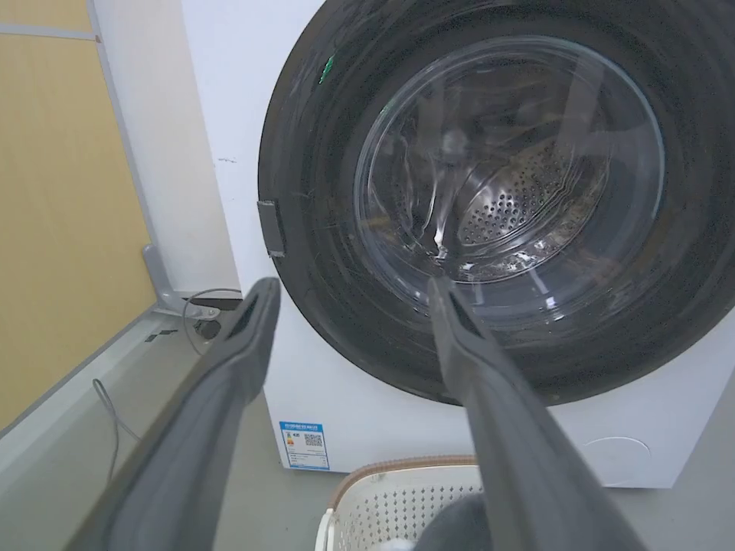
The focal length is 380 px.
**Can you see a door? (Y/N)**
Y

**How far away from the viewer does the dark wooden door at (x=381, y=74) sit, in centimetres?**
I can't tell, because I don't see any dark wooden door.

